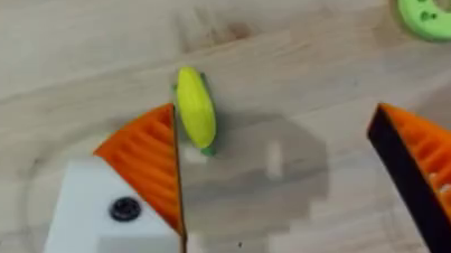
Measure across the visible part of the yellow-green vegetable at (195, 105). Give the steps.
Physical size ≈ 9.5 cm
Edges: (185, 66), (208, 156)
Size in the image = sqrt((208 - 185)^2 + (156 - 66)^2) = 93 px
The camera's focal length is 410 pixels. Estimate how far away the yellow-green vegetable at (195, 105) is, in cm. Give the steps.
Distance = focal length * physical size / size in the image = 410 * 9.5 / 93 = 41.9 cm
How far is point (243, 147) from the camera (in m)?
0.421
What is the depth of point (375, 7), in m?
0.440
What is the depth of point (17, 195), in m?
0.417
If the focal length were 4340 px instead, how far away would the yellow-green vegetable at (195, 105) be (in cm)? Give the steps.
Distance = focal length * physical size / size in the image = 4340 * 9.5 / 93 = 443.3 cm
